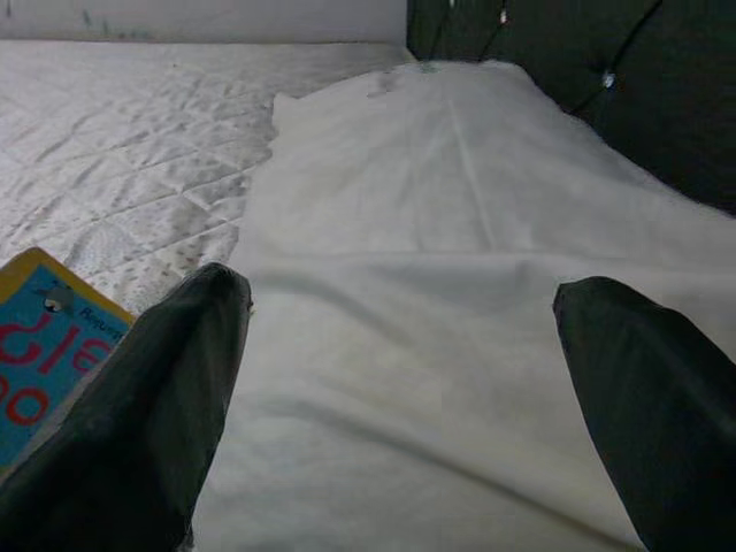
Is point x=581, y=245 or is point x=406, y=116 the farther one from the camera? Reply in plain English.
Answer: Of point x=581, y=245 and point x=406, y=116, the camera is farther from point x=406, y=116.
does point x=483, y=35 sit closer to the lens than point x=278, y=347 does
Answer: no
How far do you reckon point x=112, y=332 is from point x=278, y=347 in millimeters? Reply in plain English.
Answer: Between point x=112, y=332 and point x=278, y=347, the distance is 148 millimetres.
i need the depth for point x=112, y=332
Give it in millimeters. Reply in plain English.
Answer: The camera is separated from point x=112, y=332 by 311 millimetres.
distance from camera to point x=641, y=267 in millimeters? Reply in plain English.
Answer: The estimated depth of point x=641, y=267 from the camera is 180 millimetres.
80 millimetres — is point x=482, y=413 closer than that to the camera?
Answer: no
